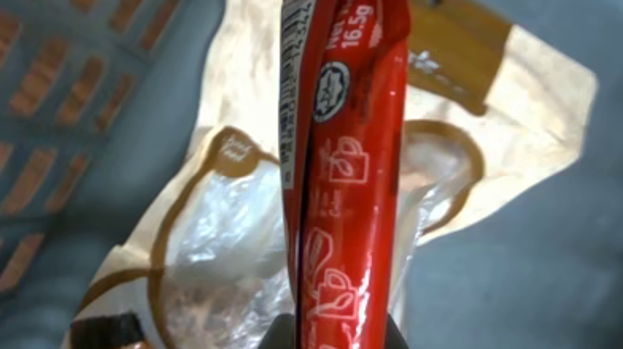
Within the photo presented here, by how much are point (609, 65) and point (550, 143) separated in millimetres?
44

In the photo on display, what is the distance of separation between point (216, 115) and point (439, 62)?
0.093 m

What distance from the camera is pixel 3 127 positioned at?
15.1 cm

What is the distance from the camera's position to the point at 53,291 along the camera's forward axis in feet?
0.717

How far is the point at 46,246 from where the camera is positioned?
0.680 ft

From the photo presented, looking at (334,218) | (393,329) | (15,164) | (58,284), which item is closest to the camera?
(334,218)

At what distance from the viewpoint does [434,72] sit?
0.209 m

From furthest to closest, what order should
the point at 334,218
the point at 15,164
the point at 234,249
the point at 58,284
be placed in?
1. the point at 58,284
2. the point at 234,249
3. the point at 15,164
4. the point at 334,218

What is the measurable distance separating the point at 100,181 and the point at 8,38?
0.275ft

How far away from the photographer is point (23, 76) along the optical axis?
0.147 m

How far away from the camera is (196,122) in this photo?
21.7cm

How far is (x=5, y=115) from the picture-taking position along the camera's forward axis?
0.149 metres

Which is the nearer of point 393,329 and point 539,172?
point 393,329

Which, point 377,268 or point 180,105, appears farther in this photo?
point 180,105

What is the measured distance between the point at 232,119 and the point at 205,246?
50mm

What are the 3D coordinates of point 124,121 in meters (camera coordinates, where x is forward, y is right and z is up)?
(0.205, -0.074, 0.021)

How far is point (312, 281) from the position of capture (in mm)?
63

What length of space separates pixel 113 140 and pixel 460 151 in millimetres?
140

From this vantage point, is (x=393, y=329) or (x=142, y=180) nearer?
(x=393, y=329)

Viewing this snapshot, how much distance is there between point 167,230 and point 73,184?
4.0cm

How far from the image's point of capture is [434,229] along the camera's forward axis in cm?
21.6

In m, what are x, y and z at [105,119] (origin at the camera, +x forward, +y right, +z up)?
(0.195, -0.077, 0.021)

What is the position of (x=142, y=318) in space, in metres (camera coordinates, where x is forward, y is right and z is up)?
(0.197, -0.063, -0.054)
